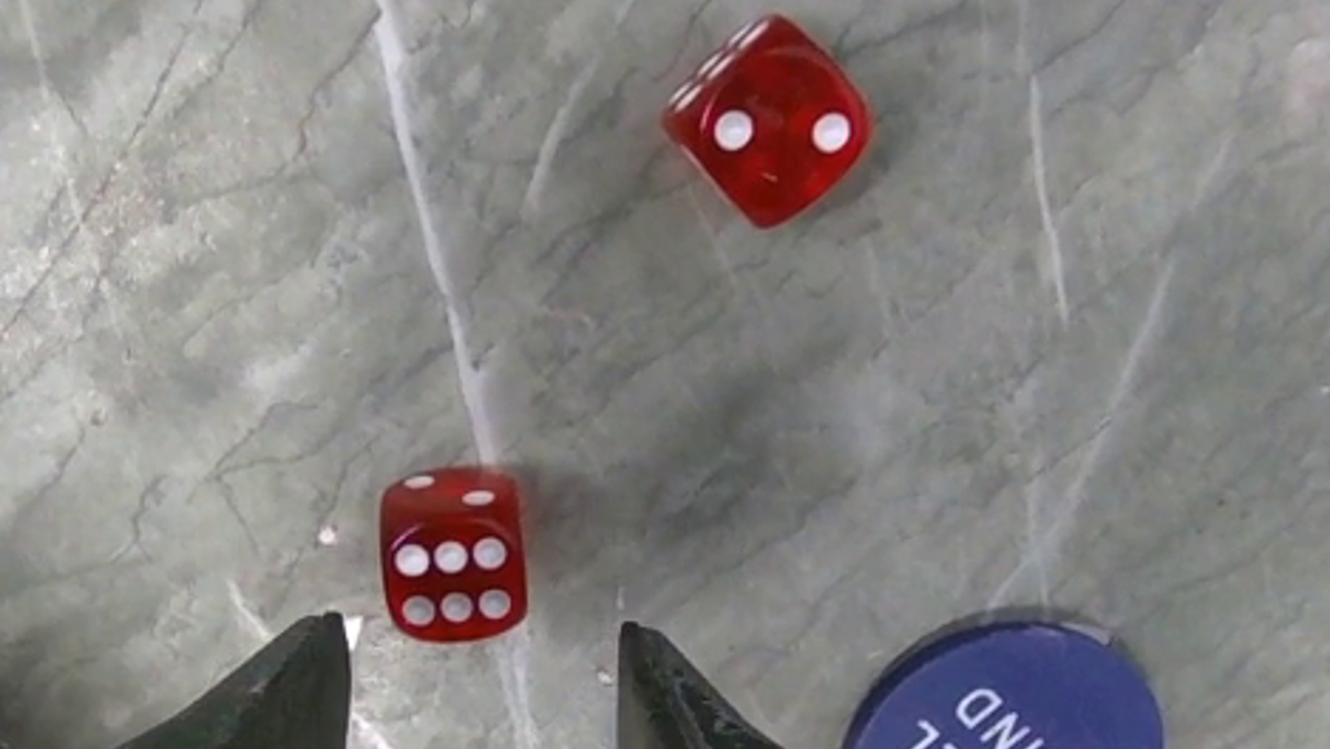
Q: Hey, how wide's the red die located at (769, 126)?
A: about 1.9 centimeters
Q: What distance is the red die located at (769, 126) from the camera at?
A: about 13.3 centimeters
